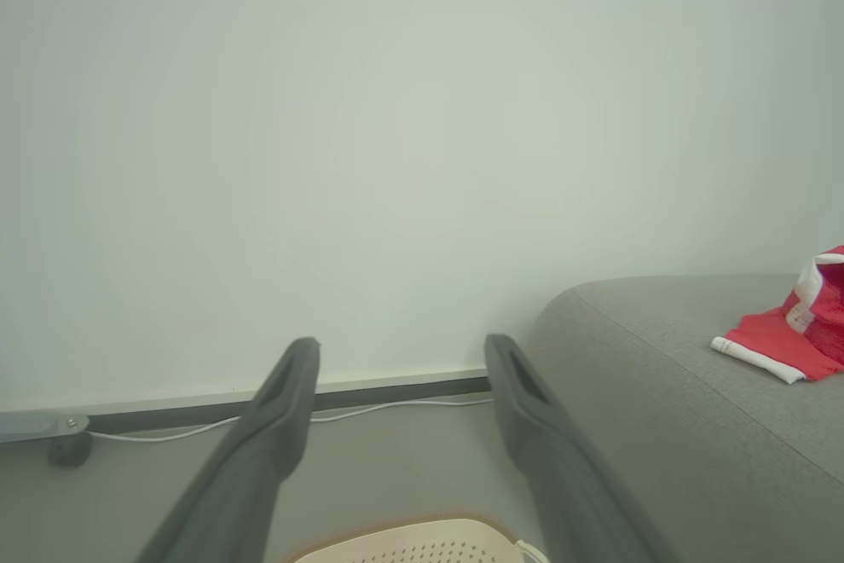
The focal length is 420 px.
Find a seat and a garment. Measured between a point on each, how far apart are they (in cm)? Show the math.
Seat: pixel (717, 435), depth ≈ 45.3 cm
Garment: pixel (836, 313), depth ≈ 46.2 cm
Gap across the image ≈ 20.5 cm
Depth gap = 46.2 - 45.3 = 0.9 cm
Distance = √(gap across the image² + depth gap²) = √(20.5² + 0.9²) = 20.5 cm
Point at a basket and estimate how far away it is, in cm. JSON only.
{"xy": [409, 547], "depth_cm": 50.4}
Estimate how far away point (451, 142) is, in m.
0.660
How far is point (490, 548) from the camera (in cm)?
50.5
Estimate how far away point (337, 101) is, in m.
0.581
